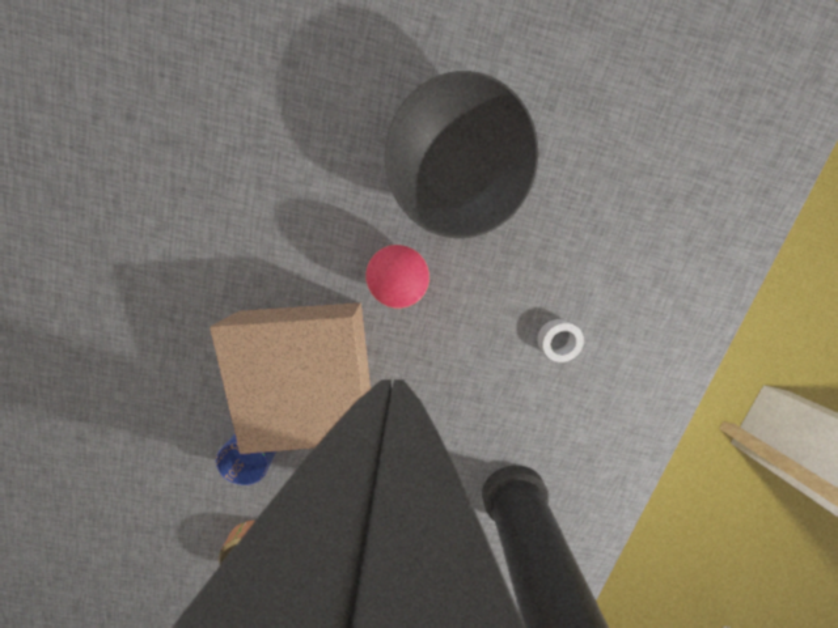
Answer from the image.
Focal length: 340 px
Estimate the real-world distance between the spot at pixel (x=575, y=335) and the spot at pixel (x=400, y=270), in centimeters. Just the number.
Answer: 22.6
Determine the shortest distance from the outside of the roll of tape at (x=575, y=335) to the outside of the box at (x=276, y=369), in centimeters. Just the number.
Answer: 21.2
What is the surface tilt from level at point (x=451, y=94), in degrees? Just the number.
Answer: 58
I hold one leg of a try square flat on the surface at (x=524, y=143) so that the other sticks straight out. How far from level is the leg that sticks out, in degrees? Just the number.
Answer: 25
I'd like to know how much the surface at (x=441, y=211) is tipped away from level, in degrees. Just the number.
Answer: 47
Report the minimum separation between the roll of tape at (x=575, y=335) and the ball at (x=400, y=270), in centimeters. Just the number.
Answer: 15.5
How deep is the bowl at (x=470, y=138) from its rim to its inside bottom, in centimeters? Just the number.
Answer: 5.4
